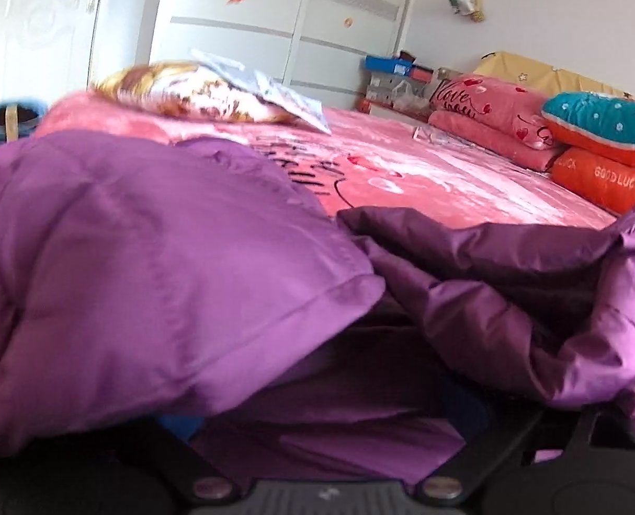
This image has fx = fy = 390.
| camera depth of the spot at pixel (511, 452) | 2.6in |
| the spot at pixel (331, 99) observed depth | 93.5in |
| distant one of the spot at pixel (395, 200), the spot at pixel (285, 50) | the spot at pixel (285, 50) |
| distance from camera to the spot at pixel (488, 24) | 70.9in |
